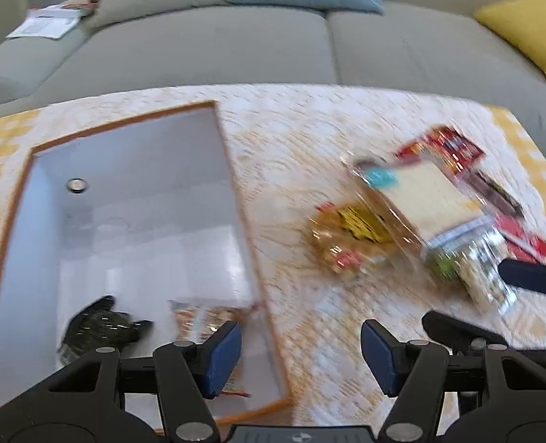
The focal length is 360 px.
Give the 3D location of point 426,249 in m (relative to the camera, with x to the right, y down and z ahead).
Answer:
(0.133, 0.023, 0.289)

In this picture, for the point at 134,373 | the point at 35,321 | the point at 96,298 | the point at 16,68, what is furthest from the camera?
the point at 16,68

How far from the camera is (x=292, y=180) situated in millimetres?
419

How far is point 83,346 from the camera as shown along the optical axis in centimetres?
26.5

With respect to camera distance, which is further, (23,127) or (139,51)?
(139,51)

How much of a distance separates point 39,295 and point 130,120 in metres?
0.190

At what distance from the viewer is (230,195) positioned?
399 millimetres

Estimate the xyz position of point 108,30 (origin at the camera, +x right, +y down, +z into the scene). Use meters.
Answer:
(-0.467, -0.537, 0.823)

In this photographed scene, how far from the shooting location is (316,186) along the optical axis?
0.411 meters

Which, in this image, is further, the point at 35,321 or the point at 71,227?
the point at 71,227

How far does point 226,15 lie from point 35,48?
0.532 m

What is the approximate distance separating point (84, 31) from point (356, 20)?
77.2 centimetres

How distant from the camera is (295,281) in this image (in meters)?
0.332

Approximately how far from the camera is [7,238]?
23.9 centimetres

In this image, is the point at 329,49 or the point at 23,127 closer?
the point at 23,127

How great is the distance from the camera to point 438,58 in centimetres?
65.4

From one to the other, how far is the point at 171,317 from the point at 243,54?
1.791 feet

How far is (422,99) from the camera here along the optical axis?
549mm

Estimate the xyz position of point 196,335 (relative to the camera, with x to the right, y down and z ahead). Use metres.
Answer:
(-0.059, 0.085, 0.257)

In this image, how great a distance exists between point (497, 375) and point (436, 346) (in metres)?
0.027

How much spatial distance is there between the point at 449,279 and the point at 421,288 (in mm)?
31

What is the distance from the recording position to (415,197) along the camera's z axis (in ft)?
1.098

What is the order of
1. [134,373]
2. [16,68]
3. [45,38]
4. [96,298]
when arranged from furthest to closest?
[45,38]
[16,68]
[96,298]
[134,373]
